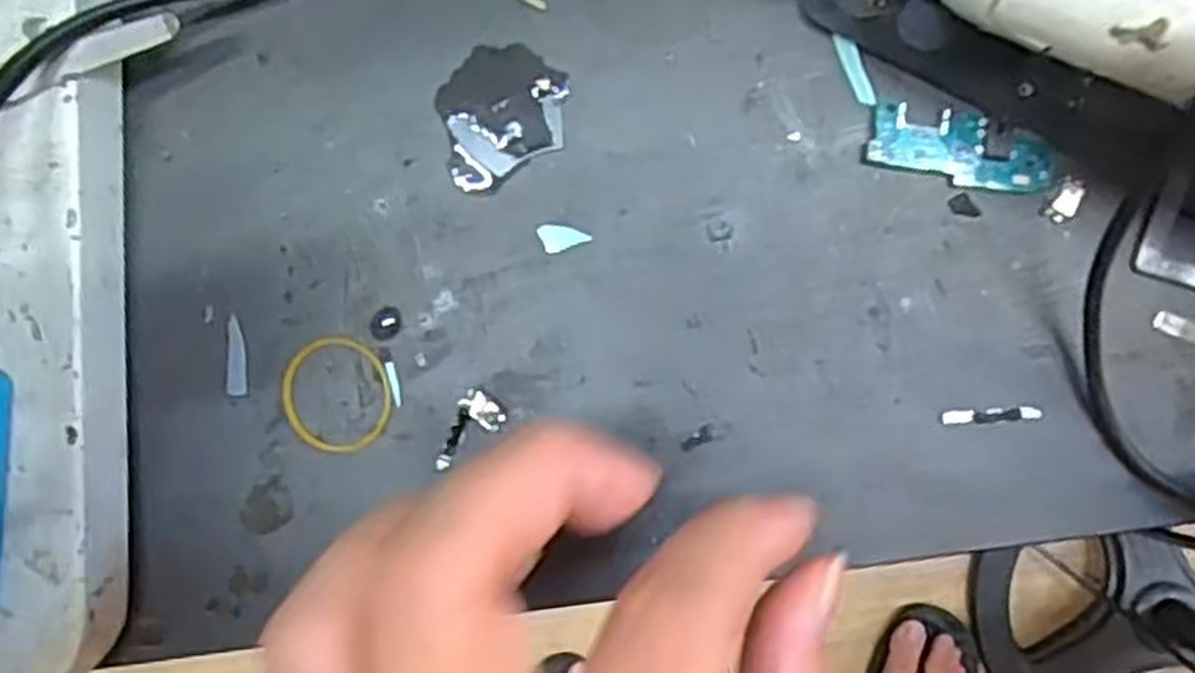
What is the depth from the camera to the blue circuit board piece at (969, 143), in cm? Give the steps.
Edges: (871, 128), (1054, 171)
True span parallel to the image plane ≈ 4.6 cm
Span in the image = √((1054 - 871)² + (171 - 128)²) = 188 px
Focal length ≈ 980 px
Depth = focal length · true span / span in the image = 980 · 4.6 / 188 = 24.0 cm
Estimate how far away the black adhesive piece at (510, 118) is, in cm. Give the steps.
Edges: (489, 45), (489, 192)
True span parallel to the image plane ≈ 3.7 cm
Span in the image = 192 - 45 = 147 px
Depth = focal length · true span / span in the image = 980 · 3.7 / 147 = 24.7 cm
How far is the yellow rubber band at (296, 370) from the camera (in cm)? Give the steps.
Edges: (338, 335), (338, 454)
True span parallel to the image plane ≈ 3.0 cm
Span in the image = 454 - 335 = 119 px
Depth = focal length · true span / span in the image = 980 · 3.0 / 119 = 24.7 cm
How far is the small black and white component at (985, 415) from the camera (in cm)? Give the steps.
Edges: (939, 418), (1043, 413)
True span parallel to the image plane ≈ 2.6 cm
Span in the image = √((1043 - 939)² + (418 - 413)²) = 104 px
Depth = focal length · true span / span in the image = 980 · 2.6 / 104 = 24.5 cm
